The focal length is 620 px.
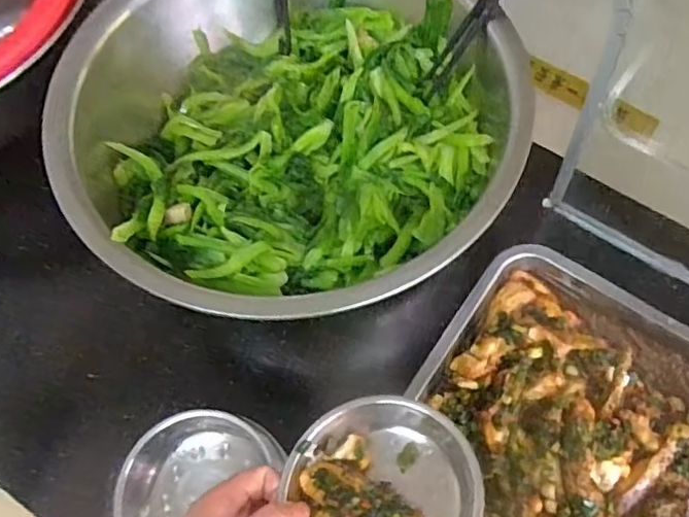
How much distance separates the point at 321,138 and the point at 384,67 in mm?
102

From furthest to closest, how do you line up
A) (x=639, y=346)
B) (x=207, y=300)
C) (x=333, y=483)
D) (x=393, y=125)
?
(x=393, y=125)
(x=639, y=346)
(x=207, y=300)
(x=333, y=483)

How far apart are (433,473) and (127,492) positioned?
260mm

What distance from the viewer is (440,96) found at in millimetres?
655

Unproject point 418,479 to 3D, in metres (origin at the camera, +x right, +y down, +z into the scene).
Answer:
(0.054, 0.158, 0.424)

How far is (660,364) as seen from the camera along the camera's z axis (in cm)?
54.5

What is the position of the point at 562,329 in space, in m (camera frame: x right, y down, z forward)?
(0.209, 0.067, 0.565)

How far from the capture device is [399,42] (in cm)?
67.8

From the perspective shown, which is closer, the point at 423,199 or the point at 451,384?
the point at 451,384

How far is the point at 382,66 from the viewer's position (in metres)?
0.66

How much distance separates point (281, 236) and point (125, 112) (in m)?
0.25

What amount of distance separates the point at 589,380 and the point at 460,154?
24.7 cm

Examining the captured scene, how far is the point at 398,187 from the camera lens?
59.0cm

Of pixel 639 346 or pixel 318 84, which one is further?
pixel 318 84

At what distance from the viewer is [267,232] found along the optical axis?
0.58 meters

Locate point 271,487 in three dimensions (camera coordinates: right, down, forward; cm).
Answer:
(-5.0, 16.0, 42.3)

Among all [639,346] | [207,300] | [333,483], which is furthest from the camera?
[639,346]

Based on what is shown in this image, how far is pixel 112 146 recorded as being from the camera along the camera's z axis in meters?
0.66

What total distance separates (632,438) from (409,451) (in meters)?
0.22

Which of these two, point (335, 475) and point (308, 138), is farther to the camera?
point (308, 138)

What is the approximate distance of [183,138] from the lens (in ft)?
2.23

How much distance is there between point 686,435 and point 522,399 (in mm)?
145

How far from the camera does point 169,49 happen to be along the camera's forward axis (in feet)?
2.37
